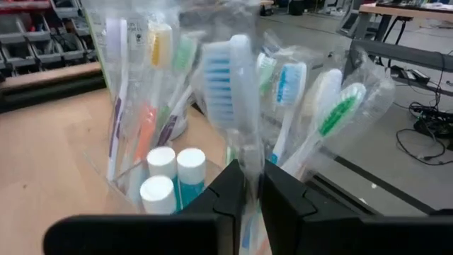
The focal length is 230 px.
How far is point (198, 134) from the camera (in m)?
0.37
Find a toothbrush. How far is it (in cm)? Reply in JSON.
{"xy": [343, 108], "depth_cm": 11.9}
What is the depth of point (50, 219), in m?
0.24
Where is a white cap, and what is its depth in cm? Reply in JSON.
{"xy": [158, 188], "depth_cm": 15.9}
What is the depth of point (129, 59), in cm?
19.1
